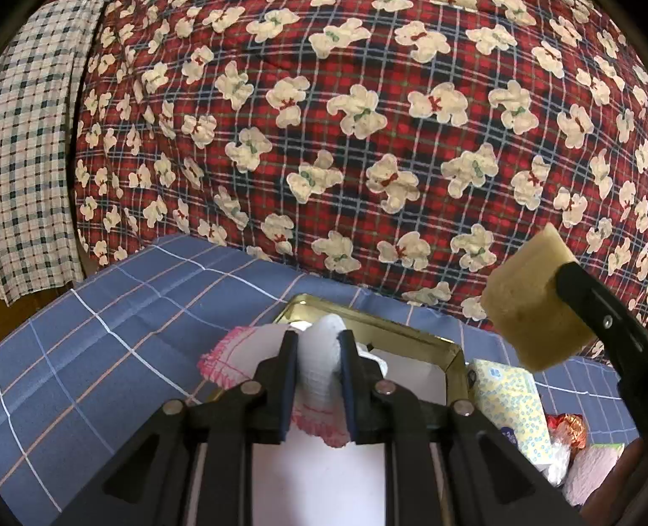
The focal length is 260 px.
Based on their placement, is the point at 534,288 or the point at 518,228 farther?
the point at 518,228

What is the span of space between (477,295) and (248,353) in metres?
0.359

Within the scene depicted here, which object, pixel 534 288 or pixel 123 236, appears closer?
pixel 534 288

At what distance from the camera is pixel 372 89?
261 millimetres

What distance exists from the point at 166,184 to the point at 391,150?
443mm

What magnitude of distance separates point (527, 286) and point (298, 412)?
123 mm

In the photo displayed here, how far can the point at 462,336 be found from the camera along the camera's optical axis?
33.3 cm

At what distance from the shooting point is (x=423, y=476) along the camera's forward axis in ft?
0.134

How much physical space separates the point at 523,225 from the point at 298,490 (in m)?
0.396

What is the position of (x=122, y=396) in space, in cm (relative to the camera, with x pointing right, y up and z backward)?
(-18.4, -12.0, -15.7)

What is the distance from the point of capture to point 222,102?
1.031 feet

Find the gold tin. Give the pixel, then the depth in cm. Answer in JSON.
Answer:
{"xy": [410, 335], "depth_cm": 26.5}

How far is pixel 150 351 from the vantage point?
21.3 centimetres

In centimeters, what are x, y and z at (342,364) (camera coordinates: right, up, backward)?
(0.8, -4.0, -9.6)

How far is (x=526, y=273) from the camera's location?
0.322 feet

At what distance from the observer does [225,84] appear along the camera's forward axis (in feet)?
0.984

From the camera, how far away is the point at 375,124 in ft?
0.908
